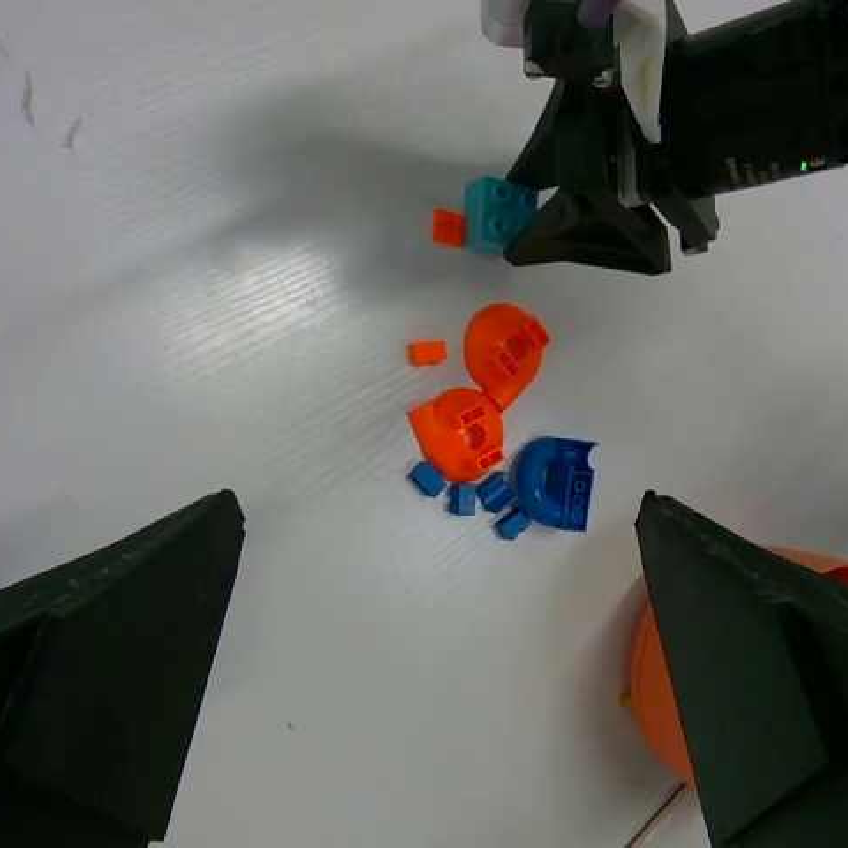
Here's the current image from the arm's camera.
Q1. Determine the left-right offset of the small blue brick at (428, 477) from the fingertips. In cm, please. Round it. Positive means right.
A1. -1

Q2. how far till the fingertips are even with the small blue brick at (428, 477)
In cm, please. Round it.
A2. 11

